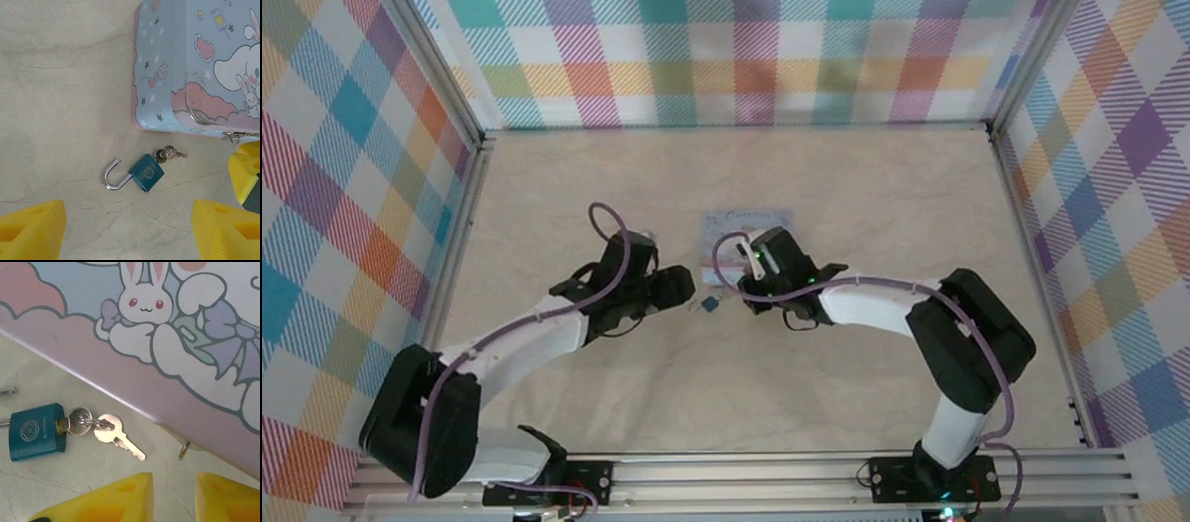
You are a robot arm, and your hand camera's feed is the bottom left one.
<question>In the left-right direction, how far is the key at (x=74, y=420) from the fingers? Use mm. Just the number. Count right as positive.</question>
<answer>-50</answer>
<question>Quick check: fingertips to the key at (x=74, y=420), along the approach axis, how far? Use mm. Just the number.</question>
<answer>52</answer>
